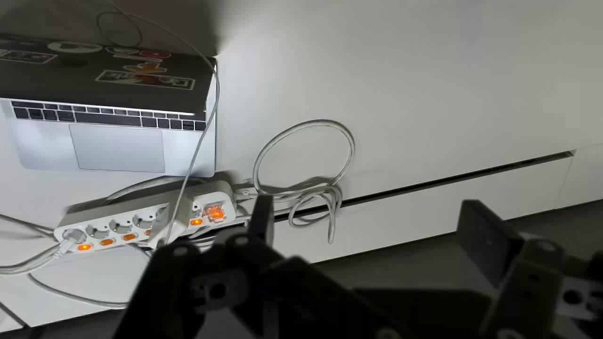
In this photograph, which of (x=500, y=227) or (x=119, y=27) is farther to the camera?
(x=119, y=27)

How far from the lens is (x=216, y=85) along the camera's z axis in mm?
542

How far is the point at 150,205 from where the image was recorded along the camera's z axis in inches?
24.31

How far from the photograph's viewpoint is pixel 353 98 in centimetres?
59.5

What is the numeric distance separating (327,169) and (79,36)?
0.45 metres

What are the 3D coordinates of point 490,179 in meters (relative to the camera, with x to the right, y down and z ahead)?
(0.408, 0.018, 0.755)

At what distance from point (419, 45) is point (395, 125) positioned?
14.5 cm

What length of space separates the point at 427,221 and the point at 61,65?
2.419ft

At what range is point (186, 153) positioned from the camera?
59.2 cm

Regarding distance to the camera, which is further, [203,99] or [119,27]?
[119,27]

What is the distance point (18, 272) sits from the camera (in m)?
0.69

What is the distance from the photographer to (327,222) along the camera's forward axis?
75.8 cm

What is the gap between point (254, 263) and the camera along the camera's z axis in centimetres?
10.2

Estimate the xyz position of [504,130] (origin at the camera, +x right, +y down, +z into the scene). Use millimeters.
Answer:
(398, -81, 684)

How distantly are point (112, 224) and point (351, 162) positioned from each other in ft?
1.50

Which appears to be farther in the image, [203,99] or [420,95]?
[420,95]

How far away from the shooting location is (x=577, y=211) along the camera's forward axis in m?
0.86
